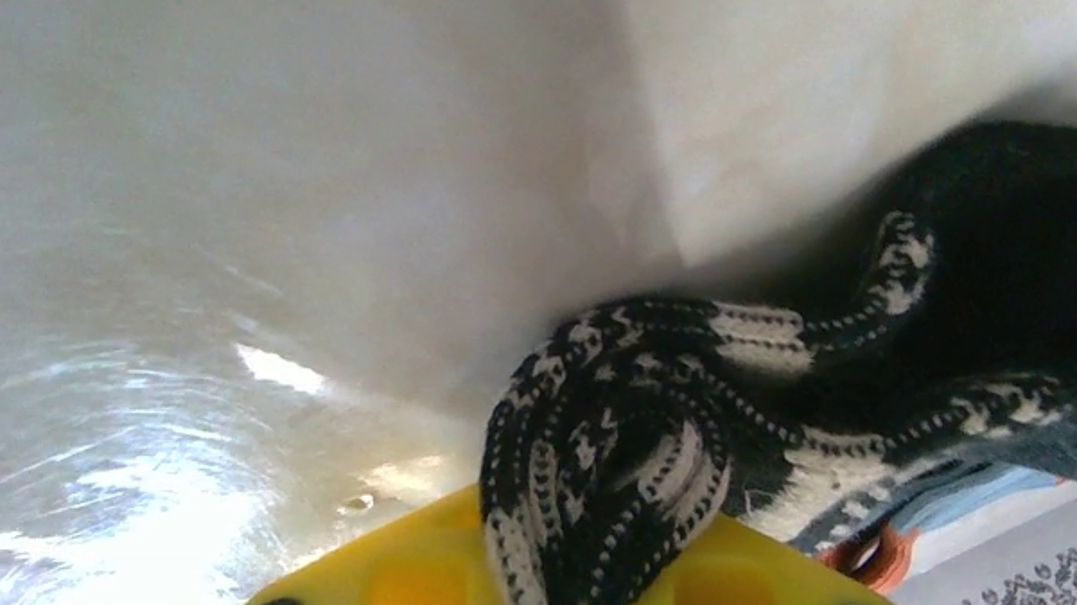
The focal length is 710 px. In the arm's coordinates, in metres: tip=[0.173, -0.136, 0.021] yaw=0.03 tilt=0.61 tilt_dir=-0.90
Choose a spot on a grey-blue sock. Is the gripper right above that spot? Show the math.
Grey-blue sock: pixel (961, 499)
Spot straight below the gripper: (536, 447)
Offset right in the picture ~ 0.155 m
Offset up in the picture ~ -0.161 m
Picture right, in the arm's axes = (cos(yaw), sin(yaw)) = (cos(0.03), sin(0.03)) = (1.000, 0.030)
Picture up, in the arm's axes = (-sin(yaw), cos(yaw)) = (-0.030, 1.000)
Move = offset right * picture right + offset up * picture up = 0.155 * (1.000, 0.030) + (-0.161) * (-0.030, 1.000) = (0.160, -0.156) m
Goal = tip + move = (0.173, -0.136) + (0.160, -0.156) = (0.333, -0.292) m
Length of the move = sqrt(0.160**2 + (-0.156)**2) = 0.223 m
Lined up (within 0.02 m)? 0.223 >= 0.02, so no
